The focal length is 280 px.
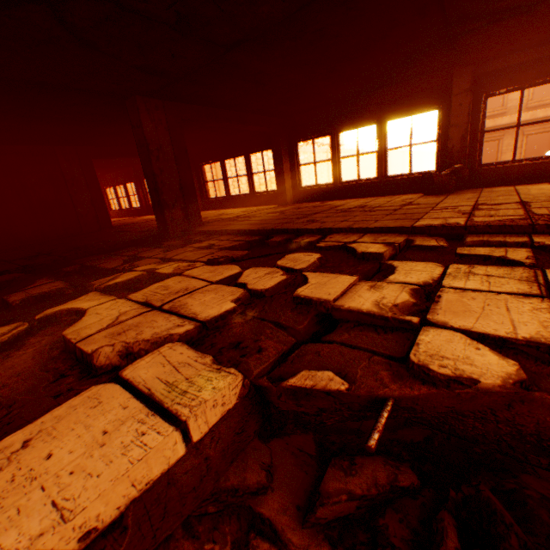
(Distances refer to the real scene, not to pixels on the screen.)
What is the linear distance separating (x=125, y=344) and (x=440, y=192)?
23.3 feet

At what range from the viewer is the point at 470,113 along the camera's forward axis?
6285 mm

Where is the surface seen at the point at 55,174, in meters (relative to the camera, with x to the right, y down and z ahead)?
(-6.66, -3.06, 8.34)

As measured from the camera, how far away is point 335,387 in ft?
3.66

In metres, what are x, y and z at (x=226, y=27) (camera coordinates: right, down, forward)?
(-0.61, -3.11, 3.45)

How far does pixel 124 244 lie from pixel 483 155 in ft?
97.8

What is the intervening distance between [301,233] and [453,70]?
18.1ft

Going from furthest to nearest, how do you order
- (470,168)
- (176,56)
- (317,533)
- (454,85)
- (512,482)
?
(470,168)
(454,85)
(176,56)
(512,482)
(317,533)

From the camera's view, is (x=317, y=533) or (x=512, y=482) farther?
(x=512, y=482)

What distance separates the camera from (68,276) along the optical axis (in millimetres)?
3812

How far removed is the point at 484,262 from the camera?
7.61 ft

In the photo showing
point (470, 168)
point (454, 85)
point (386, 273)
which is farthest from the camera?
point (470, 168)

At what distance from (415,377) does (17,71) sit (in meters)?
5.93

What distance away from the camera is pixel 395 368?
4.15 ft

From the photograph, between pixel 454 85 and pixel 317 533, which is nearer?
pixel 317 533

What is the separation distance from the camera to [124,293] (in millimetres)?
2736

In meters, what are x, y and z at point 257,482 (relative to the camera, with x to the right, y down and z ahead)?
(-0.18, 2.10, 2.79)

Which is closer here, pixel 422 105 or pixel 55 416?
pixel 55 416

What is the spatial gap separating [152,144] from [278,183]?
4.64 meters

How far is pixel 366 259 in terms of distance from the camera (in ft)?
8.90

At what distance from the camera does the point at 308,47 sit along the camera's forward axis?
4.28m

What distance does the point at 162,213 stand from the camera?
19.6 ft

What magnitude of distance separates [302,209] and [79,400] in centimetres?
678
